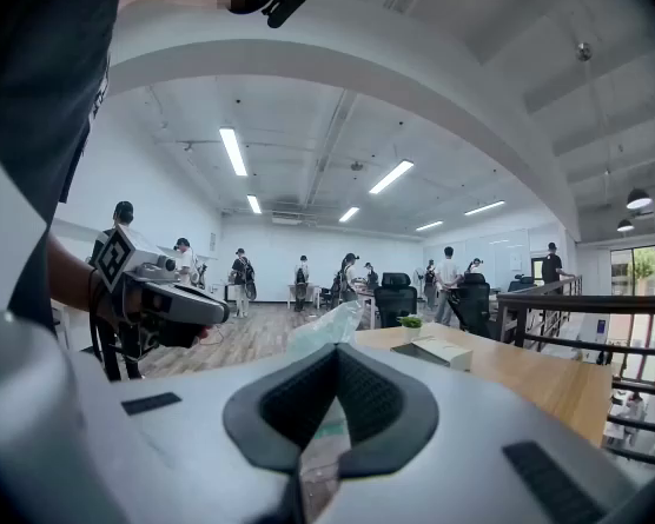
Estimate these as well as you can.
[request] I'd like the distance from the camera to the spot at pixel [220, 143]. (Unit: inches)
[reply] Its depth is about 105 in.
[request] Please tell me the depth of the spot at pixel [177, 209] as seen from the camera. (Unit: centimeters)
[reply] The spot at pixel [177, 209] sits about 315 cm away.
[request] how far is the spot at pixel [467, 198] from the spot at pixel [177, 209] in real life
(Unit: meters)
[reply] They're about 8.06 m apart.
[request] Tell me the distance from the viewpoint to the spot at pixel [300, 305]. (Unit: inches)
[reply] I'd estimate 200 in.
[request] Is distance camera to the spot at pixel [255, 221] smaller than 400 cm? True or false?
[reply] False.
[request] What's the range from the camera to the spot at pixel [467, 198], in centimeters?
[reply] 468 cm from the camera.
